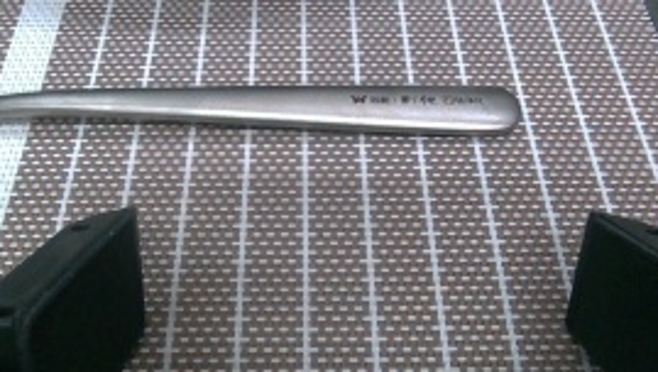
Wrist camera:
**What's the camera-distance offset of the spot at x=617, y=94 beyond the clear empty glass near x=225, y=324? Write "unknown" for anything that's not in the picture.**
unknown

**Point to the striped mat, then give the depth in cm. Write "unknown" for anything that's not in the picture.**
x=373, y=290, 10.5 centimetres

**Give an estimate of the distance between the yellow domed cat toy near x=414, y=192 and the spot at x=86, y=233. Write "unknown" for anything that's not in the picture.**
unknown

